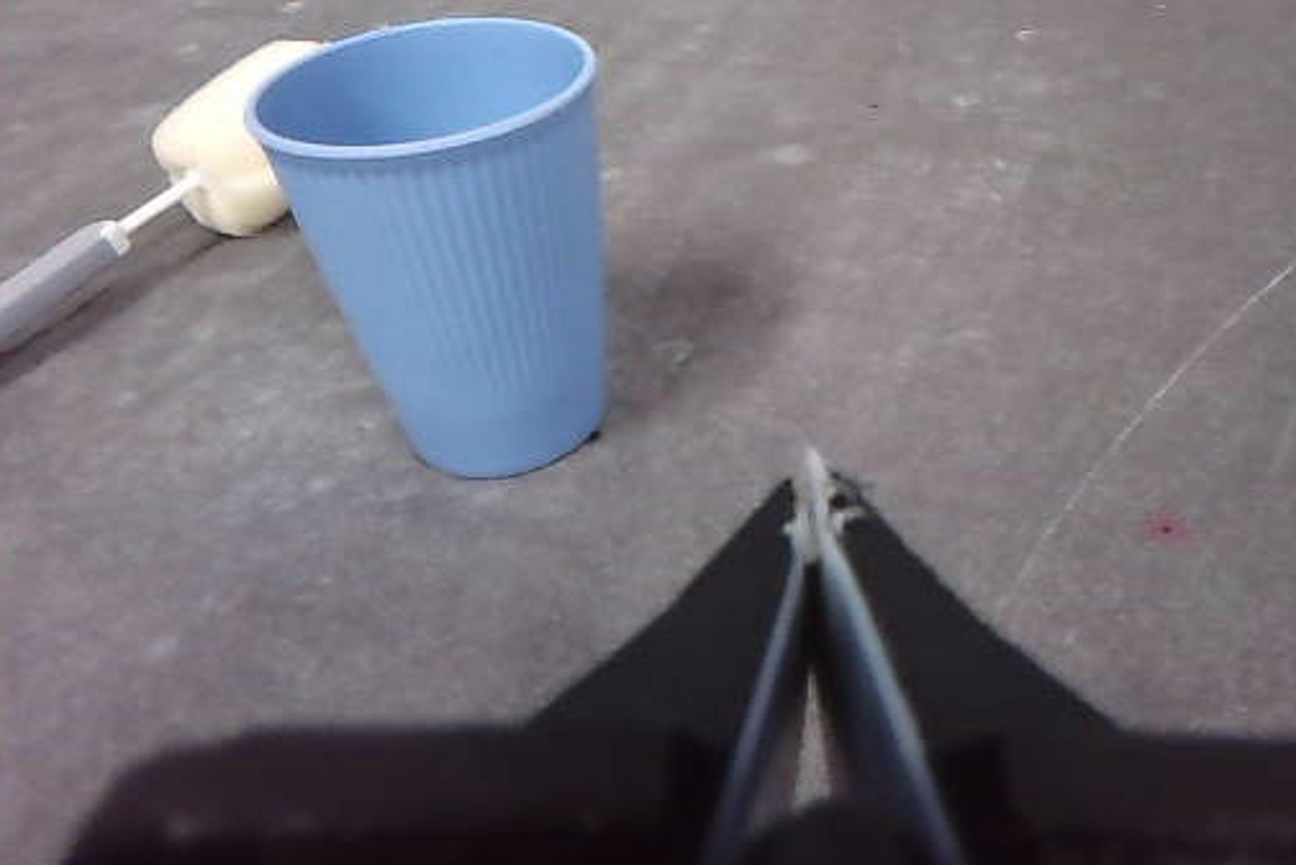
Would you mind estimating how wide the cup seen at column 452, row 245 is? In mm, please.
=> 69 millimeters
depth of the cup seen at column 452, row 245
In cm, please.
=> 26.9 centimeters
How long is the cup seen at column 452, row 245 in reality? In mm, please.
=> 122 millimeters
